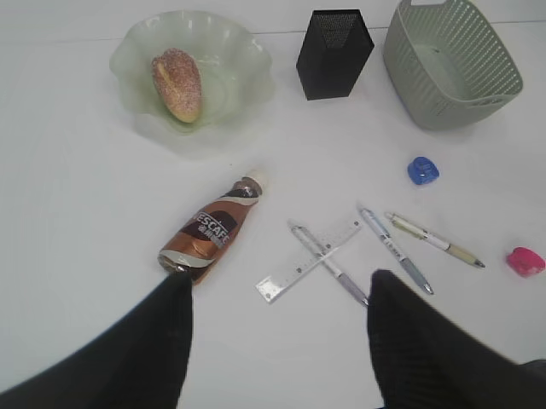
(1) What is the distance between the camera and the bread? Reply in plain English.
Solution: Around 0.552 m.
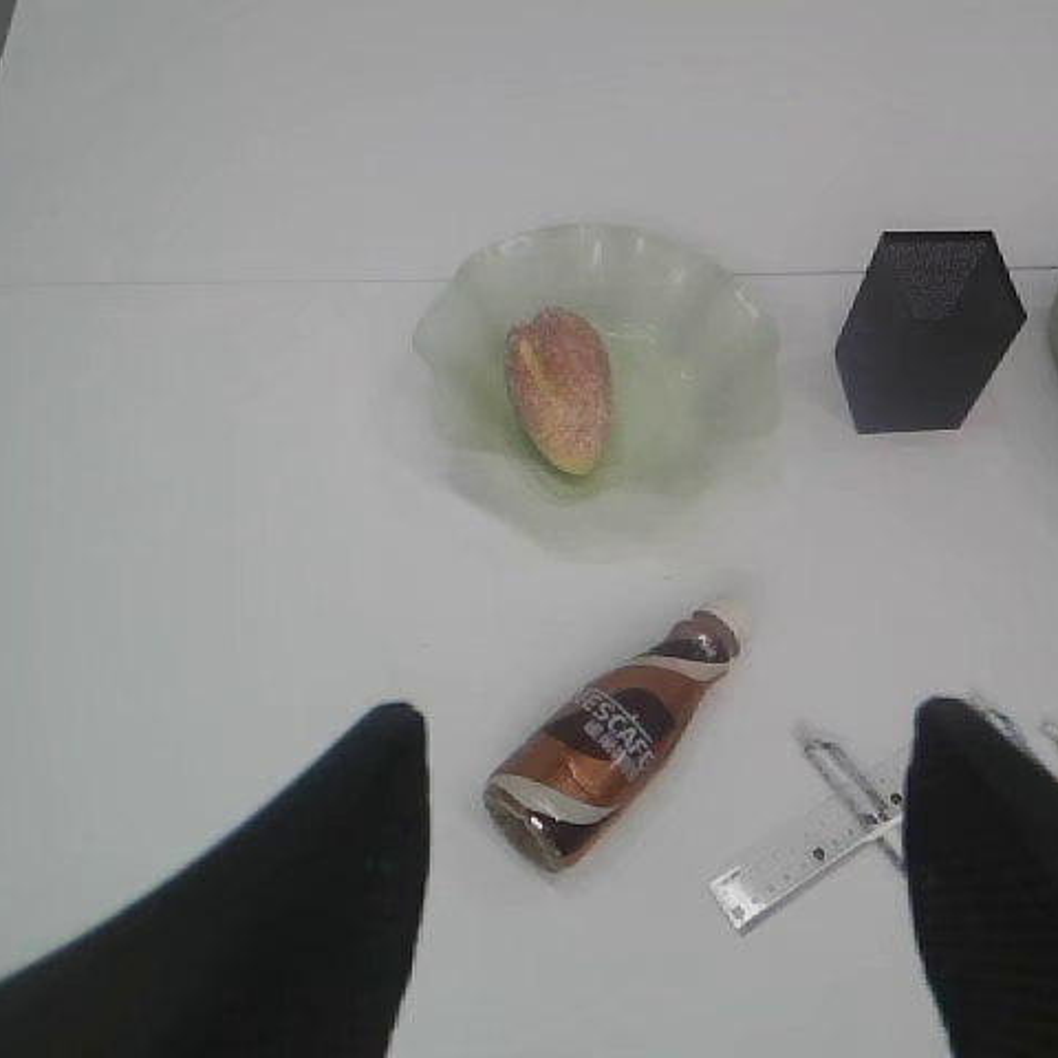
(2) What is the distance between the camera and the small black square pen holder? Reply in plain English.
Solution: Around 0.646 m.
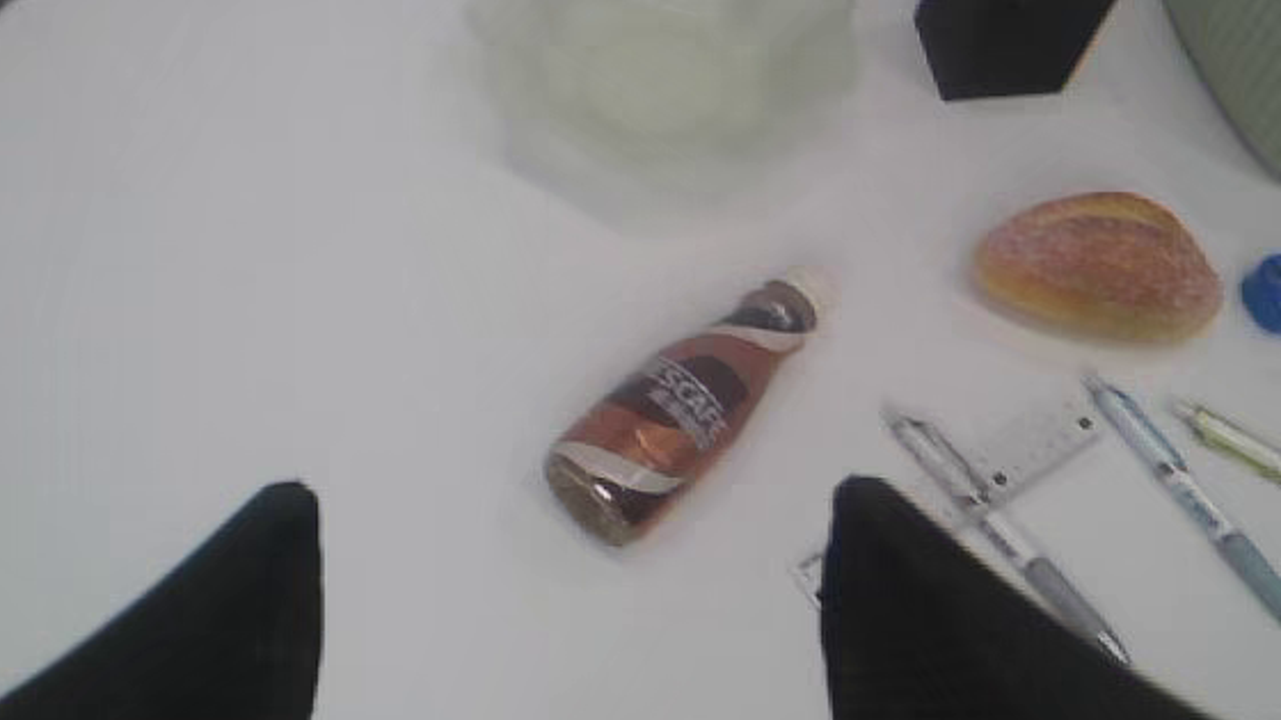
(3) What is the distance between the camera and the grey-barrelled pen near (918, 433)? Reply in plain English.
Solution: Around 0.540 m.
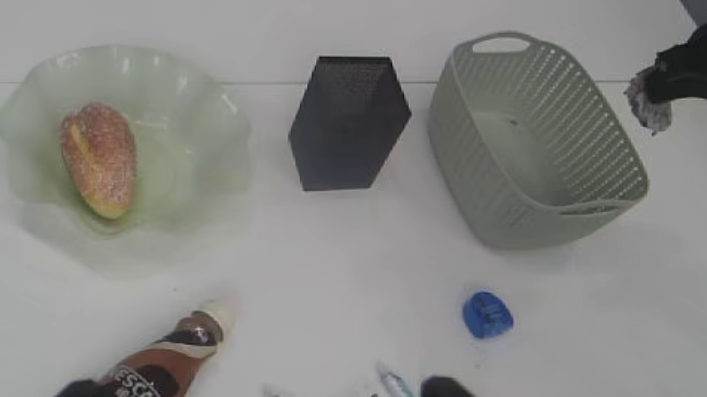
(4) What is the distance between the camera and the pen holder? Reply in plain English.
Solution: Around 0.627 m.
